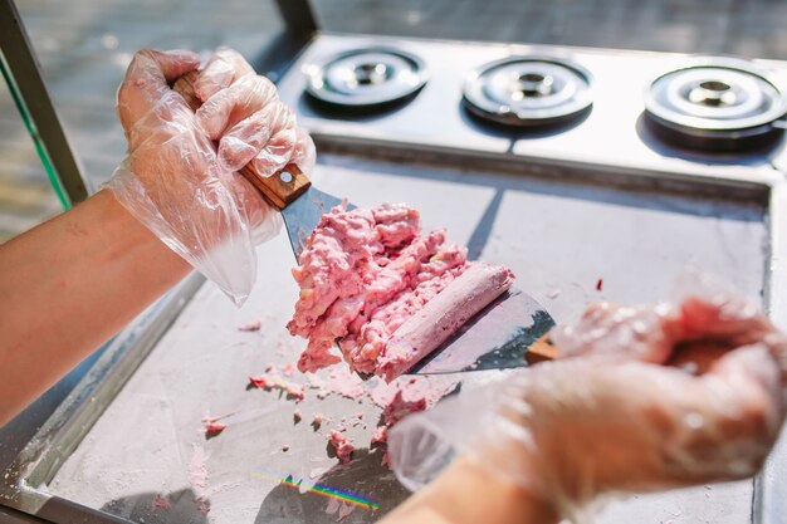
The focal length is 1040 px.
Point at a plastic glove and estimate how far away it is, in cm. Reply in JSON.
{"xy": [195, 167], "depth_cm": 75.7}
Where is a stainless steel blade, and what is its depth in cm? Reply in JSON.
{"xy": [492, 337], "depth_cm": 68.9}
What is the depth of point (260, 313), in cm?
87.3
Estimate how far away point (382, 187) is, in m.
0.95
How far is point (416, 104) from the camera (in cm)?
102.1
